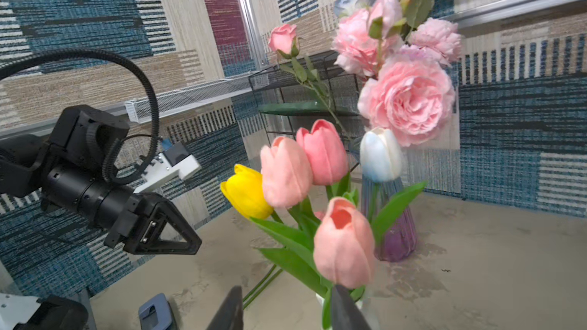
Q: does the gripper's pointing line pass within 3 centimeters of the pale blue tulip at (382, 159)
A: Nope.
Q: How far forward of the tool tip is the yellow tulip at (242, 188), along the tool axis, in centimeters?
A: 10.0 centimeters.
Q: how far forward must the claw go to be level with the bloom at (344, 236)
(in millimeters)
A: 32 millimeters.
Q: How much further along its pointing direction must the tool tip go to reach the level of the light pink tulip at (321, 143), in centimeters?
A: 10.5 centimeters.
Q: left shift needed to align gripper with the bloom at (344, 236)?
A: Nope.
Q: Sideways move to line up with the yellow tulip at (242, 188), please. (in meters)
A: Left: 0.035 meters.
